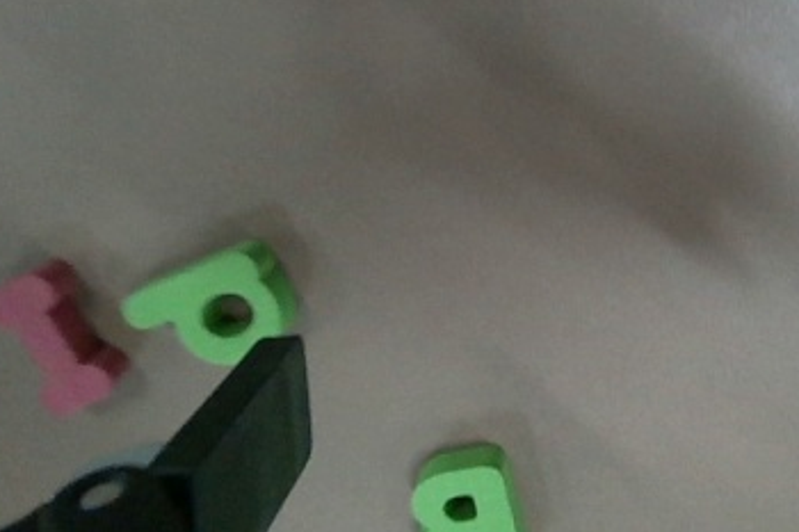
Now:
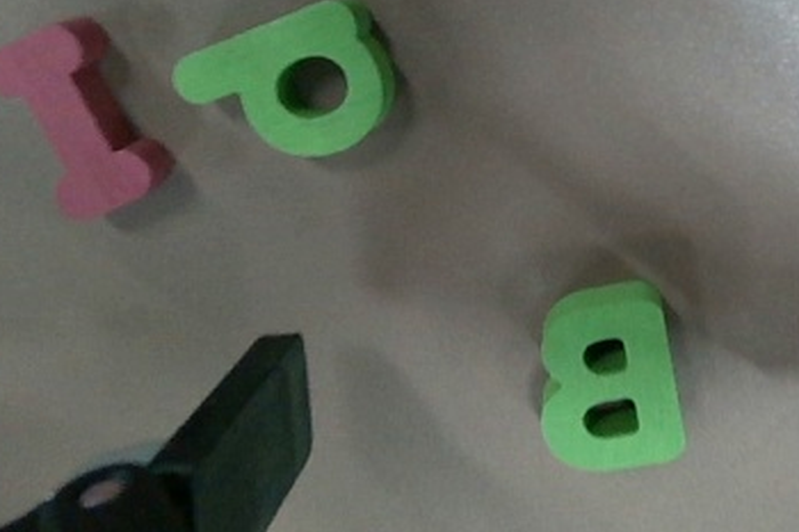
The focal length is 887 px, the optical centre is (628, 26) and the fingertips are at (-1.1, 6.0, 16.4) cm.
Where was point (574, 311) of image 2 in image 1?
[435, 474]
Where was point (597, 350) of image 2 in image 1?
[454, 503]
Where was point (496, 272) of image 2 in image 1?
[379, 439]
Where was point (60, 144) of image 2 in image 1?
[40, 360]
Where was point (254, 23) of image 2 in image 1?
[184, 262]
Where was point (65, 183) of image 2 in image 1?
[45, 388]
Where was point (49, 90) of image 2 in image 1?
[29, 322]
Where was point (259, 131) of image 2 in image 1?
[189, 347]
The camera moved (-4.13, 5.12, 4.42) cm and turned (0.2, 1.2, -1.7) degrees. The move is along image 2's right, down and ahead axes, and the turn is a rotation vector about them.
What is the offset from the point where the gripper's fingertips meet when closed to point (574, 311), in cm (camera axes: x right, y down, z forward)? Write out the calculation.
In image 1: (435, 474)
Lens distortion: small
Without the rotation = (435, 474) rotated by (-0.2, -1.2, 1.7) degrees = (402, 474)
Disparity in x = 402 - 574 = -172 px
Pixels from centre = 402 - 628 = -226 px
Depth = (focal length * move right - pixels from centre * move ahead) / disparity = (887 * (-4.13) - (-226) * 4.42) / (-172) = (-3663.31 - (-998.92)) / (-172) = -2664.39 / (-172) = 15.5 cm
Right of the camera = (x - centre x) * depth / focal length = (574 - 628) * 15.5 / 887 = -0.9 cm
Down from the camera = (y - centre y) * depth / focal length = (311 - 26) * 15.5 / 887 = 5.0 cm
Offset = (right, down, depth) - fingertips = (-0.9, 5.0, 15.5) - (-1.1, 6.0, 16.4) = (0.2, -1.0, -0.9) cm
Between the fingers? maybe
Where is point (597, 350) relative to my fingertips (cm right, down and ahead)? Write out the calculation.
In image 1: (454, 503)
Lens distortion: small
Without the rotation = (454, 503) rotated by (-0.2, -1.2, 1.7) degrees = (420, 503)
Disparity in x = 420 - 597 = -177 px
Pixels from centre = 420 - 628 = -208 px
Depth = (focal length * move right - pixels from centre * move ahead) / disparity = (887 * (-4.13) - (-208) * 4.42) / (-177) = (-3663.31 - (-919.36)) / (-177) = -2743.95 / (-177) = 15.5 cm
Right of the camera = (x - centre x) * depth / focal length = (597 - 628) * 15.5 / 887 = -0.5 cm
Down from the camera = (y - centre y) * depth / focal length = (350 - 26) * 15.5 / 887 = 5.7 cm
Offset = (right, down, depth) - fingertips = (-0.5, 5.7, 15.5) - (-1.1, 6.0, 16.4) = (0.6, -0.3, -0.9) cm
Between the fingers? yes
